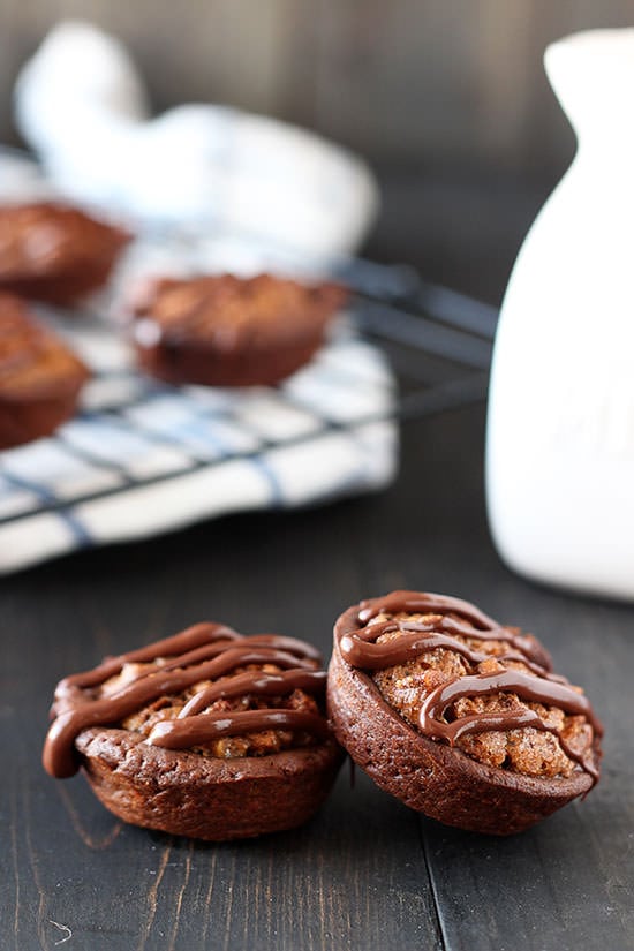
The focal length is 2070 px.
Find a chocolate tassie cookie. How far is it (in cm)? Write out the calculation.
Position in the image: (199, 734)
Edge pixels: (50, 730), (333, 739)
Size in pixels = sqrt((333 - 50)^2 + (739 - 730)^2) = 283 px
Real size ≈ 6.6 cm
Distance = focal length * real size / size in pixels = 2070 * 6.6 / 283 = 48.3 cm
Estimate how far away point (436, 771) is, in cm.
46.5
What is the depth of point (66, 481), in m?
0.627
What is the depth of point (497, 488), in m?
0.608
